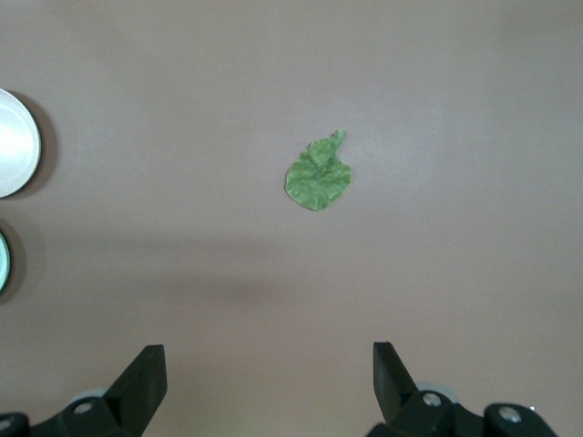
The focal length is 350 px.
Operator: How far is the crinkled dark green lettuce leaf at (318, 177) from me, looking through this camera?
Robot: 626mm
Operator: The spot at pixel (97, 24) — depth?
Robot: 611mm
Operator: How far is the spot at pixel (316, 282) from where the picture was taken?
Robot: 643mm
Operator: Could you estimate how far the spot at pixel (429, 218) is from the camera?
Robot: 628mm
Operator: Tell me the distance from the camera to the spot at pixel (475, 359).
Robot: 649mm
